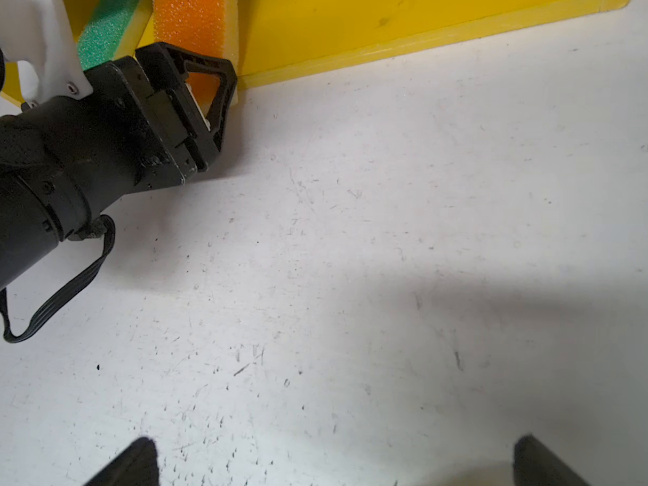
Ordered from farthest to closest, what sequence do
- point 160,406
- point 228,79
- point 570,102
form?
point 228,79, point 160,406, point 570,102

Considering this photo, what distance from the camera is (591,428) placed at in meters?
0.134

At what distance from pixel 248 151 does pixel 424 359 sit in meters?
0.183

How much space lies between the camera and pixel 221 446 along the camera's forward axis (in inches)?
7.86

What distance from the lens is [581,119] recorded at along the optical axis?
173 mm

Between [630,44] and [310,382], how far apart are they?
0.227m

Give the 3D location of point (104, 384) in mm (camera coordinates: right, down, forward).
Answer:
(-152, 92, 254)

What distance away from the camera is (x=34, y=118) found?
180 mm

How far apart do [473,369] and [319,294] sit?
87mm

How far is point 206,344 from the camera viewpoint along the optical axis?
8.94 inches

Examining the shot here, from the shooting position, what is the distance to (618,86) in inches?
6.69

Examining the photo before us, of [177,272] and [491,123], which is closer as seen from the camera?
[491,123]

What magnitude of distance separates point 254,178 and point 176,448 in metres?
0.165

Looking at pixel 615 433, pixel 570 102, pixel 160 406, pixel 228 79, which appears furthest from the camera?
pixel 228 79

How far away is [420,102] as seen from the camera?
0.713 feet

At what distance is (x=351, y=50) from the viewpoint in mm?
241

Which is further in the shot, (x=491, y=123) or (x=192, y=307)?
(x=192, y=307)

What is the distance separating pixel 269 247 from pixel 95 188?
97 millimetres

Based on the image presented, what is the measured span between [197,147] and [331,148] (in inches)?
3.22

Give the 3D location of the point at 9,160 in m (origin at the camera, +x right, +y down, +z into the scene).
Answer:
(-0.133, -0.033, 0.158)

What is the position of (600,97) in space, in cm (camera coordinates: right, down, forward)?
(13.6, -6.7, 17.2)

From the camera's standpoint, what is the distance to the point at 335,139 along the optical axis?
9.32 inches

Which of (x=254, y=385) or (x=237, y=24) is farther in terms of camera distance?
(x=237, y=24)
